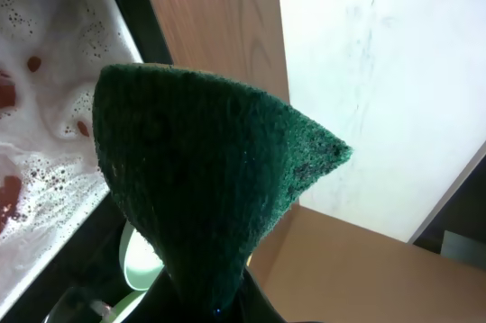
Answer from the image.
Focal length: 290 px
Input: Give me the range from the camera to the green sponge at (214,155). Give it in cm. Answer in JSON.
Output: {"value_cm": 6.7}
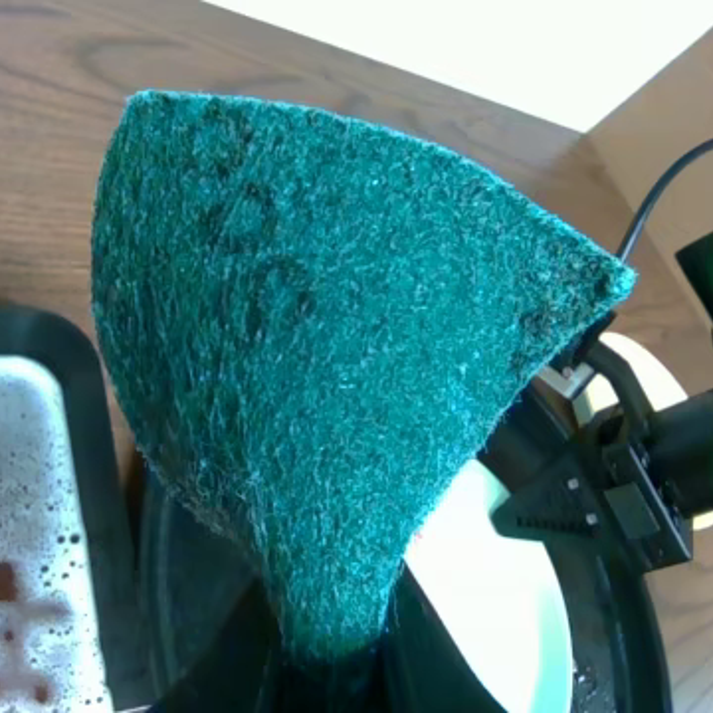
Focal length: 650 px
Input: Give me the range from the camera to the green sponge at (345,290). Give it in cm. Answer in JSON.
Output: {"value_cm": 7.9}
